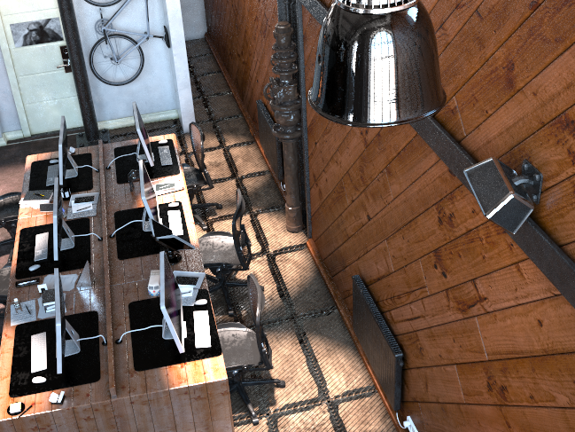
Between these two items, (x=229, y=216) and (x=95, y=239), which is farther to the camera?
(x=229, y=216)

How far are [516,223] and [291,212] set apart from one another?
5081 millimetres

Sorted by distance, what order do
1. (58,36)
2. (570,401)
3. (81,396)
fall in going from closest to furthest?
(570,401), (81,396), (58,36)

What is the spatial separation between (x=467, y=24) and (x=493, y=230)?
104 cm

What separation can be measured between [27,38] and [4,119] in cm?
124

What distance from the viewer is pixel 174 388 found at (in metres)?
5.81

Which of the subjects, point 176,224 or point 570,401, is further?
point 176,224

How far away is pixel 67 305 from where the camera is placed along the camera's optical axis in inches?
262

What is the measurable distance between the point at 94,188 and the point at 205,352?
2.92 metres

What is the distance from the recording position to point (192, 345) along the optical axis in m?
6.17

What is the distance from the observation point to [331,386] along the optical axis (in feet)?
22.2

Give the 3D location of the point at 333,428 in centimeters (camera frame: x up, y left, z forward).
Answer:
(-170, -37, 638)

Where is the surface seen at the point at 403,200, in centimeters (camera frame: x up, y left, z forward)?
(10, -78, 534)

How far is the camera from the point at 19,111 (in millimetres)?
10765

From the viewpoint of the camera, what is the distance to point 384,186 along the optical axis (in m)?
5.69

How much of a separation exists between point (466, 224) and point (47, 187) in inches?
209

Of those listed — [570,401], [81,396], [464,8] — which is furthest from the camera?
[81,396]

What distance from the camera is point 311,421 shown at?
21.2 ft

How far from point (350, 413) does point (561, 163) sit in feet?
12.2

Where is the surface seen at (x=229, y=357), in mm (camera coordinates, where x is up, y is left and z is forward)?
(-1153, 474, 6451)

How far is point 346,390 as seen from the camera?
6.71 meters

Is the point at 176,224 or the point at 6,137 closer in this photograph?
the point at 176,224

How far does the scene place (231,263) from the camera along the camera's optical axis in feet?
24.6
